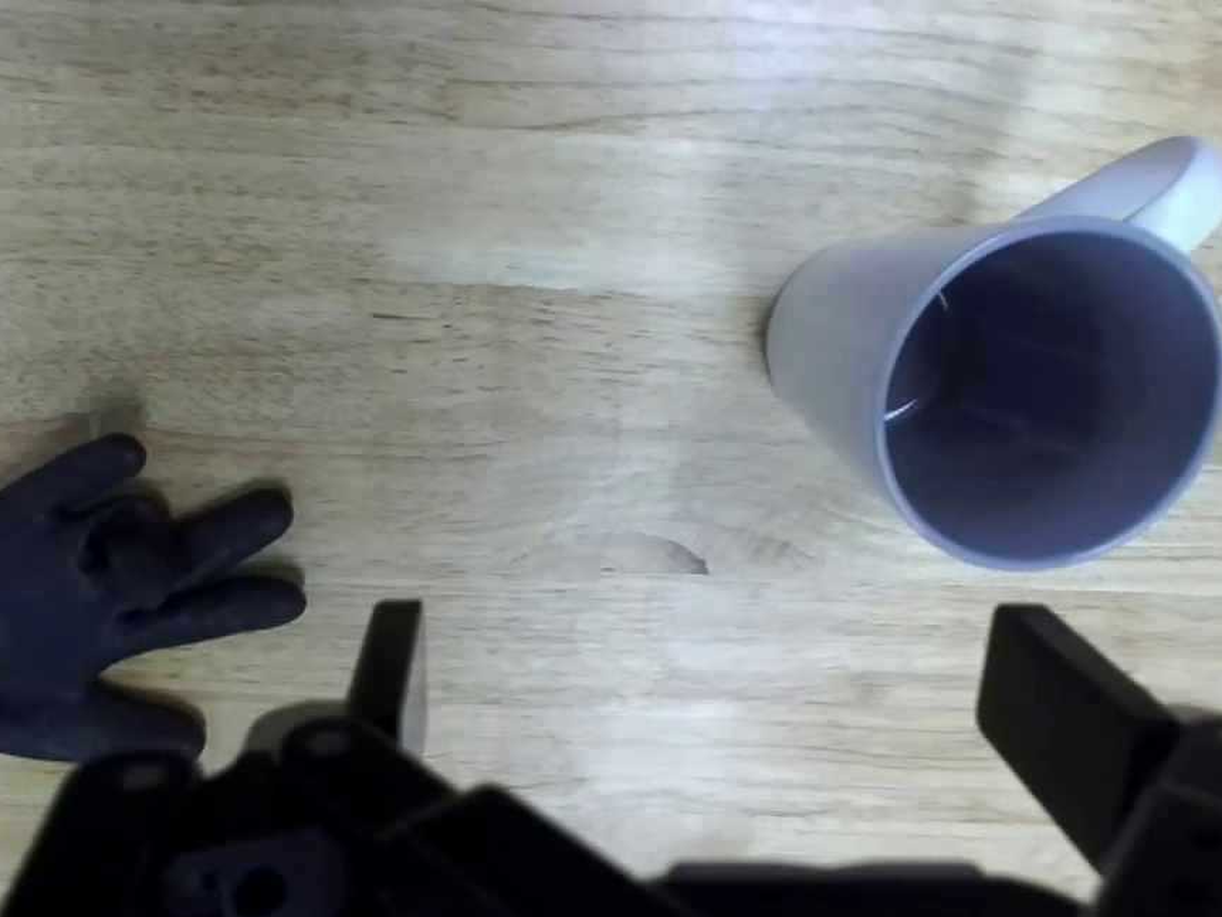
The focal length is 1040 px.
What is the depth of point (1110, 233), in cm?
23.2
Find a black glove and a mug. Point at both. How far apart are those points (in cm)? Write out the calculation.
Black glove: at (58, 584), depth ≈ 36.4 cm
Mug: at (998, 357), depth ≈ 33.0 cm
Offset across the image ≈ 32.2 cm
Depth offset = 36.4 - 33.0 = 3.4 cm
Total distance = sqrt(offset across the image^2 + depth offset^2) = sqrt(32.2^2 + 3.4^2) = 32.4 cm
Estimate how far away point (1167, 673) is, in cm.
40.7
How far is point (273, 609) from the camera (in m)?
0.374
